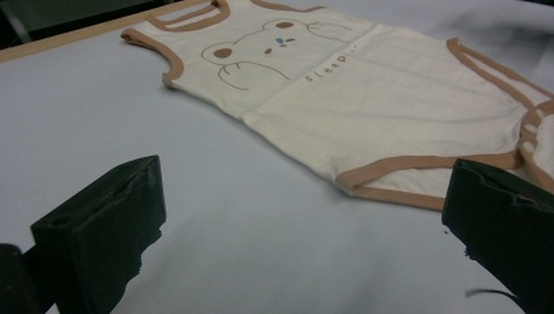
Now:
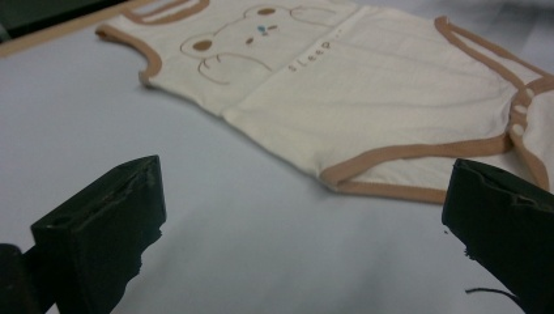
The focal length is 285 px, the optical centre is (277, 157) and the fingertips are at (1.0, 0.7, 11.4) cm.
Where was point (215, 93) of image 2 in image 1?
[235, 98]
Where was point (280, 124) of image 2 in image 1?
[297, 130]
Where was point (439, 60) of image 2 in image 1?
[451, 79]
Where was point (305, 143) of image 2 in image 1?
[321, 148]
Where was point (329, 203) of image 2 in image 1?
[343, 207]
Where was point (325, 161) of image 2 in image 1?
[341, 166]
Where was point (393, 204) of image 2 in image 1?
[406, 211]
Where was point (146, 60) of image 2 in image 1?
[169, 64]
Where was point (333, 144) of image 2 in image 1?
[349, 151]
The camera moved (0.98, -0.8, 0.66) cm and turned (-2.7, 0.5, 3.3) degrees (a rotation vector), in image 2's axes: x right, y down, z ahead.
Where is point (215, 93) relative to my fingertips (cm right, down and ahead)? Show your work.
In image 1: (235, 98)
Lens distortion: small
Without the rotation = (235, 98) rotated by (2.7, -0.5, -3.3) degrees = (228, 86)
Parallax in x = 228 - 215 = 13 px
Pixels from centre = 228 - 277 = -49 px
Depth = (focal length × move right - pixels from centre × move ahead) / parallax = (285 × 0.98 - (-49) × 0.66) / 13 = (279.3 - (-32.34)) / 13 = 311.64 / 13 = 24.0 cm
Right of the camera = (x - centre x) × depth / focal length = (215 - 277) × 24.0 / 285 = -5.2 cm
Down from the camera = (y - centre y) × depth / focal length = (93 - 157) × 24.0 / 285 = -5.4 cm
Offset = (right, down, depth) - fingertips = (-5.2, -5.4, 24.0) - (1.0, 0.7, 11.4) = (-6.2, -6.1, 12.6) cm
Between the fingers? no
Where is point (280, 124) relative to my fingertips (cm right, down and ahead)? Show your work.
In image 1: (297, 130)
Lens distortion: small
Without the rotation = (297, 130) rotated by (2.7, -0.5, -3.3) degrees = (293, 115)
Parallax in x = 293 - 280 = 13 px
Pixels from centre = 293 - 277 = 16 px
Depth = (focal length × move right - pixels from centre × move ahead) / parallax = (285 × 0.98 - 16 × 0.66) / 13 = (279.3 - 10.56) / 13 = 268.74 / 13 = 20.7 cm
Right of the camera = (x - centre x) × depth / focal length = (280 - 277) × 20.7 / 285 = 0.2 cm
Down from the camera = (y - centre y) × depth / focal length = (124 - 157) × 20.7 / 285 = -2.4 cm
Offset = (right, down, depth) - fingertips = (0.2, -2.4, 20.7) - (1.0, 0.7, 11.4) = (-0.8, -3.1, 9.3) cm
Between the fingers? no
